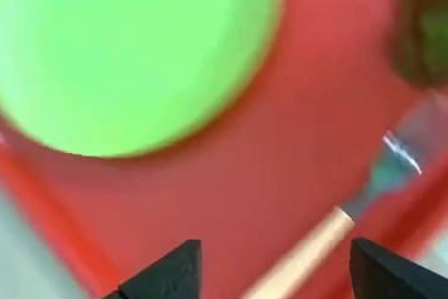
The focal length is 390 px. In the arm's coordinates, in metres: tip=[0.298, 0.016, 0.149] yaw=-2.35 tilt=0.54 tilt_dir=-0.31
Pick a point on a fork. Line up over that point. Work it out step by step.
Fork: at (289, 271)
Going straight down, the gripper lands at: (320, 243)
Gap right in the image ~ -0.021 m
Gap up in the image ~ -0.019 m
Image right, in the arm's axes = (cos(yaw), sin(yaw)) = (cos(-2.35), sin(-2.35)) = (-0.703, -0.711)
Image up, in the arm's axes = (-sin(yaw), cos(yaw)) = (0.711, -0.703)
Move = gap right * image right + gap up * image up = -0.021 * (-0.703, -0.711) + (-0.019) * (0.711, -0.703) = (0.001, 0.028) m
Target = tip + move = (0.298, 0.016) + (0.001, 0.028) = (0.299, 0.044) m
Length of the move = sqrt(0.001**2 + 0.028**2) = 0.028 m
Lined up to begin with (within 0.02 m)? 0.028 >= 0.02, so no
